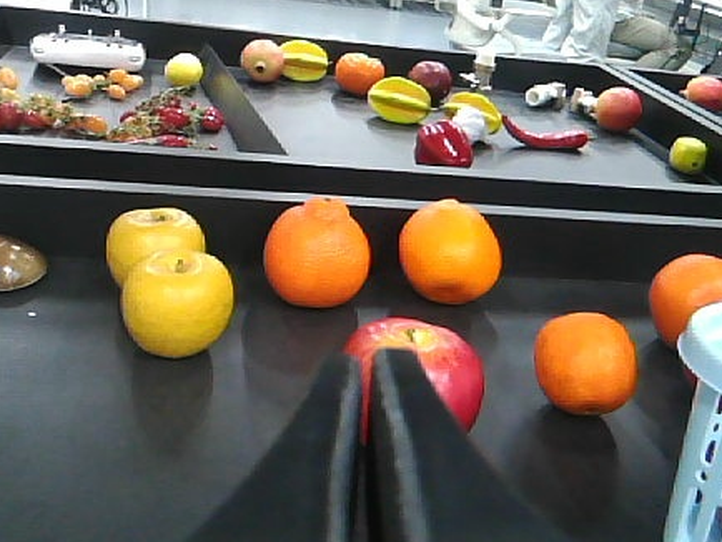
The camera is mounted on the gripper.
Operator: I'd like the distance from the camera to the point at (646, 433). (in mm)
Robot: It's about 631 millimetres away.
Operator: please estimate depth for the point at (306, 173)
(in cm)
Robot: The camera is 87.5 centimetres from the point at (306, 173).
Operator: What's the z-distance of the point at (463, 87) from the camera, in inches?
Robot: The point at (463, 87) sits about 60.3 inches away.
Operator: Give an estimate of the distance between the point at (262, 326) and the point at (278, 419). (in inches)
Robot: I get 5.1 inches.
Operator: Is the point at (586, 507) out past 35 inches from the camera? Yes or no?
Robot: No
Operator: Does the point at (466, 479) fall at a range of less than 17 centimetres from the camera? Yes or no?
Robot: Yes
